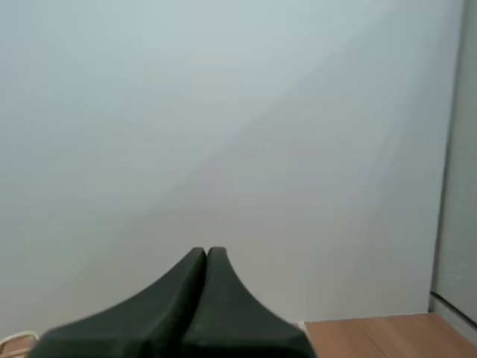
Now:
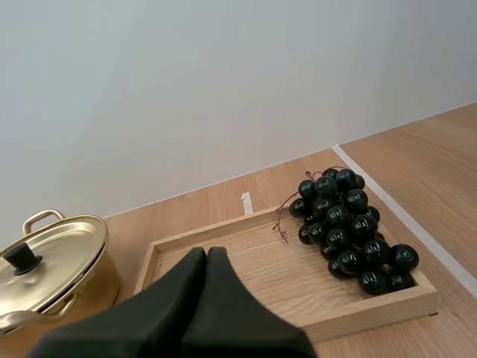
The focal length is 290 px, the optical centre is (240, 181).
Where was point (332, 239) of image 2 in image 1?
out of view
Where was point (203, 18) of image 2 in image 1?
[203, 210]
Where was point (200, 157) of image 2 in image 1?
hidden
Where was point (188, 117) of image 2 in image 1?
hidden
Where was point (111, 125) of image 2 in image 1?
[105, 270]
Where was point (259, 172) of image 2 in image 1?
hidden
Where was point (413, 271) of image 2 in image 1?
out of view
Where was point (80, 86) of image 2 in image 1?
[91, 236]
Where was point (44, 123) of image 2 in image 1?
[47, 257]
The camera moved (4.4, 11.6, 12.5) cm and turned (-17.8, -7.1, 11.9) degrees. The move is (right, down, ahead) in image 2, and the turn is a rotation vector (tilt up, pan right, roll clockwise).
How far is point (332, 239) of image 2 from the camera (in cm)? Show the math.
Match in image 1: out of view, so can't triangulate
Depth ≈ 24.8 cm
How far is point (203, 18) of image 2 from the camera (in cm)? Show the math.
Match in image 1: (203, 210)
Lens distortion: small
Corrected for the turn = (203, 210) rotated by (17.8, 7.1, -11.9) degrees = (236, 123)
Disparity in y = 123 - 18 = 105 px
Pixels from centre = 123 - 181 = -58 px
Depth = (focal length × move down - pixels from centre × move ahead) / disparity = (290 × 11.6 - (-58) × 12.5) / 105 = (3364 - (-725)) / 105 = 4089 / 105 = 38.9 cm
